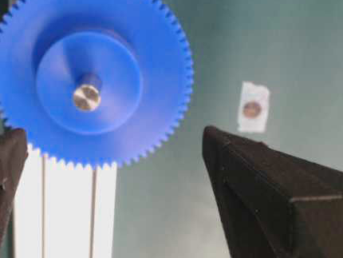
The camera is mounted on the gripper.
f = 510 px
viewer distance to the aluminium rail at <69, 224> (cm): 31.8
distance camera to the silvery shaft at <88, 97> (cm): 22.6
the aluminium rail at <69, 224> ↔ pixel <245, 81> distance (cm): 14.1
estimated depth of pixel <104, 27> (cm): 23.9
